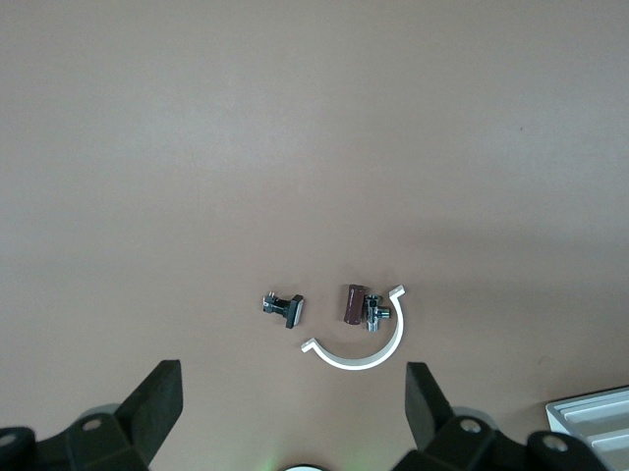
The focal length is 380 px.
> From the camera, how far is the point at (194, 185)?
63.0 centimeters
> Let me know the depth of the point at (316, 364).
66.9 centimeters
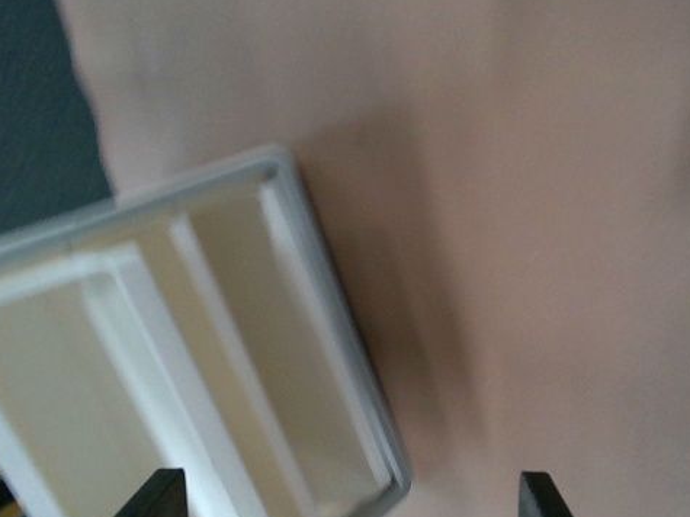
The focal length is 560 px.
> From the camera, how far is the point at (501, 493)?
35.3 centimeters
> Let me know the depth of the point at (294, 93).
37.1 centimeters
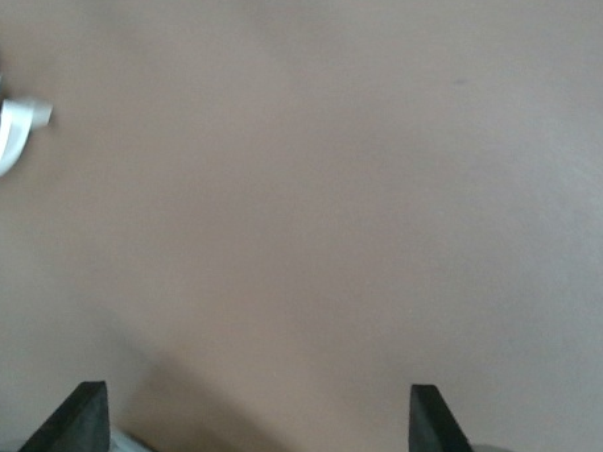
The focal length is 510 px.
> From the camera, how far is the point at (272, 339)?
44.2 centimeters
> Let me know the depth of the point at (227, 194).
39.4 centimeters
